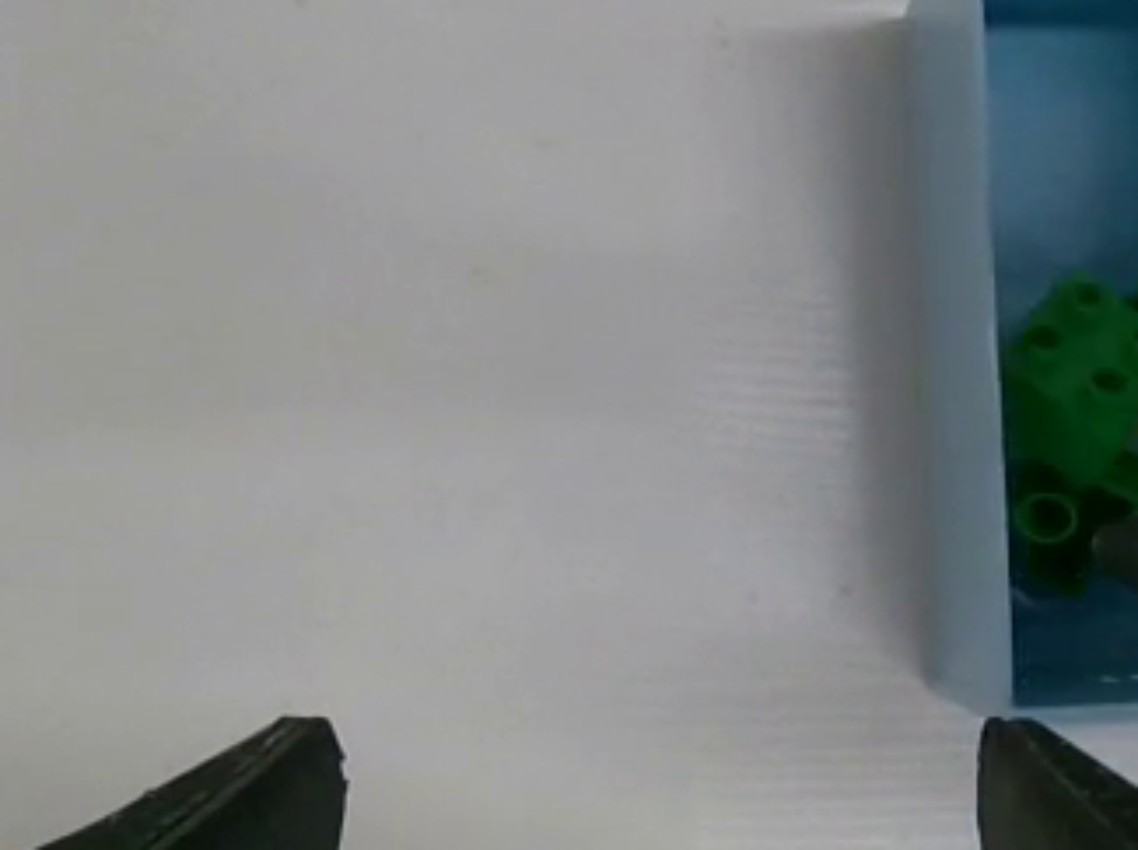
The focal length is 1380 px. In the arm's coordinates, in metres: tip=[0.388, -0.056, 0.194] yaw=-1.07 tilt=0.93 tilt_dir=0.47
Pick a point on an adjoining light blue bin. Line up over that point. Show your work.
Adjoining light blue bin: at (1125, 19)
Where the gripper would land: (646, 696)
Error right in the picture ≈ 0.115 m
Error up in the picture ≈ 0.163 m
Picture right, in the arm's axes = (cos(yaw), sin(yaw)) = (cos(-1.07), sin(-1.07)) = (0.480, -0.877)
Picture up, in the arm's axes = (-sin(yaw), cos(yaw)) = (0.877, 0.480)
Move = error right · picture right + error up · picture up = 0.115 · (0.480, -0.877) + 0.163 · (0.877, 0.480) = (0.198, -0.023) m
Goal = tip + move = (0.388, -0.056) + (0.198, -0.023) = (0.586, -0.079) m
Length of the move = √(0.198² + (-0.023)²) = 0.199 m
Lined up before the move (within 0.02 m)? 0.199 ≥ 0.02, so no
